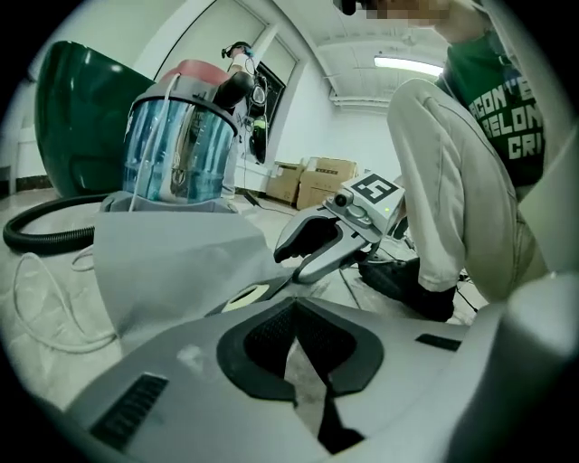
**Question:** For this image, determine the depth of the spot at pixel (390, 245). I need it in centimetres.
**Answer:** Roughly 103.6 centimetres from the viewpoint.

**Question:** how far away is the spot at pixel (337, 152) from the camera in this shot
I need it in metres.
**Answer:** 2.688 metres, roughly.

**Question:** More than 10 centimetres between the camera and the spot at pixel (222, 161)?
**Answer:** yes

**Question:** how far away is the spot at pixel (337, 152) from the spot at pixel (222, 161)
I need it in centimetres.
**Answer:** Somewhere around 306.2 centimetres.

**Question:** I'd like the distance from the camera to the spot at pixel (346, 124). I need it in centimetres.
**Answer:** About 251.4 centimetres from the camera.

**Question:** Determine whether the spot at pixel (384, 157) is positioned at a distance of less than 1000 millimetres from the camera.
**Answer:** no

